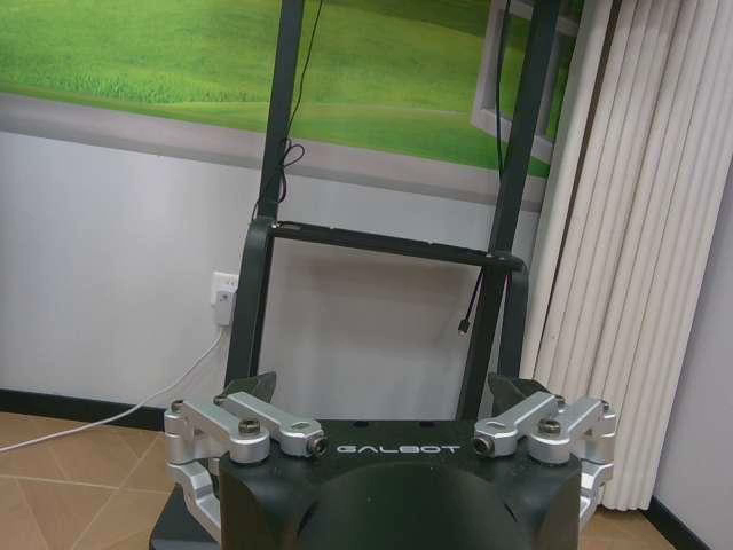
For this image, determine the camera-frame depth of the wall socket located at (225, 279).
~42.6 in
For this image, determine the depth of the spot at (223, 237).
~42.2 in
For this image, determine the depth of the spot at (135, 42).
~39.1 in
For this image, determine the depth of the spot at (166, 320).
~43.3 in
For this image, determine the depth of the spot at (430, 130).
~41.4 in
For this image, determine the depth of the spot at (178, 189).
~41.3 in
